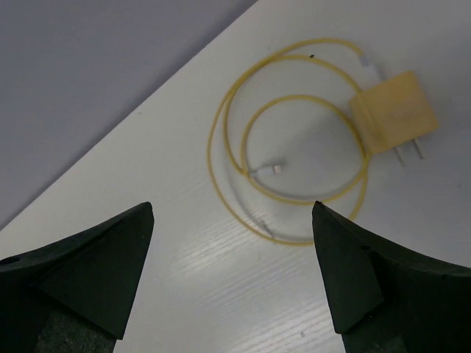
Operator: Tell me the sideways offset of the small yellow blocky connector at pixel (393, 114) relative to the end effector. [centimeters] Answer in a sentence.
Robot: Seen from the wrist camera, the small yellow blocky connector at pixel (393, 114) is offset from the fingertips by 10.4 centimeters right.
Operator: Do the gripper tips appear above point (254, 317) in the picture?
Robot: Yes.
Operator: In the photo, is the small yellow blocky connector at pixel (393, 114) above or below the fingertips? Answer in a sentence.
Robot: In the photo, the small yellow blocky connector at pixel (393, 114) is above the fingertips.
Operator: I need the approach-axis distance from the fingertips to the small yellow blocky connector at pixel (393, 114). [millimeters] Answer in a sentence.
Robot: The forward distance from the fingertips along the tool axis to the small yellow blocky connector at pixel (393, 114) is 70 millimeters.
